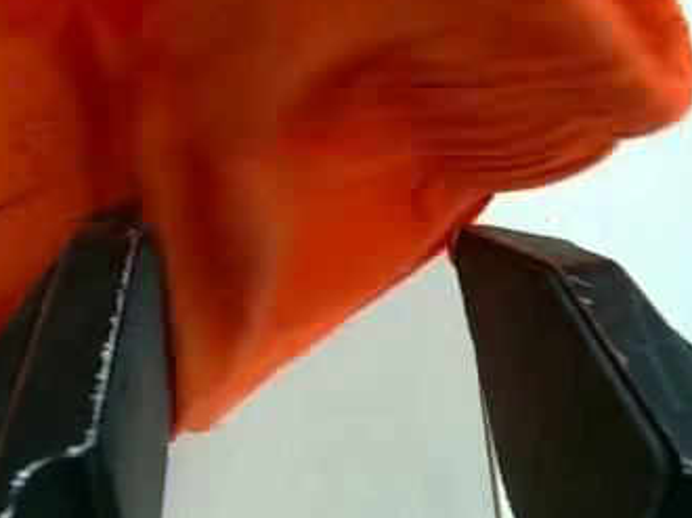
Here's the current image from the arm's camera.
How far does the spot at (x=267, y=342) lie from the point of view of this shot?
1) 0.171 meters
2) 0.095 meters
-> 2) 0.095 meters
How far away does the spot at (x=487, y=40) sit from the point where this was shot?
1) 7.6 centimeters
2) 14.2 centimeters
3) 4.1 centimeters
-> 1) 7.6 centimeters
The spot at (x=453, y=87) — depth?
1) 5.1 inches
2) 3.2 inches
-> 2) 3.2 inches
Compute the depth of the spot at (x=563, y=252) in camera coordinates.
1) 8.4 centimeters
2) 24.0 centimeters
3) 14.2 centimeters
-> 1) 8.4 centimeters
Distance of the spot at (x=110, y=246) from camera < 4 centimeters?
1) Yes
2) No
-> 2) No
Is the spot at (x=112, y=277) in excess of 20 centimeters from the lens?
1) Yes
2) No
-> 2) No
